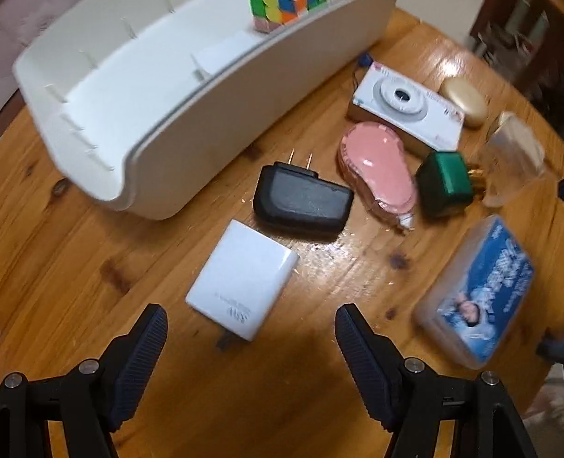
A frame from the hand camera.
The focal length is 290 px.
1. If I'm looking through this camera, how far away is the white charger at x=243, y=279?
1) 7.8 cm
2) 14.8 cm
2
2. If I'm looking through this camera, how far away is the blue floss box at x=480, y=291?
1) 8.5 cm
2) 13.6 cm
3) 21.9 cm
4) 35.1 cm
2
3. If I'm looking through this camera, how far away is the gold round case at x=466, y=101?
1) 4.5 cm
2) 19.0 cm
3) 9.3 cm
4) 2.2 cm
2
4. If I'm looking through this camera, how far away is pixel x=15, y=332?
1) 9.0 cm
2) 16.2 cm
2
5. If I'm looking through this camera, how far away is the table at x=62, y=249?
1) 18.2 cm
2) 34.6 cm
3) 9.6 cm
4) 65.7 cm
1
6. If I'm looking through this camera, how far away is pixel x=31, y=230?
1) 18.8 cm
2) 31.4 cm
1
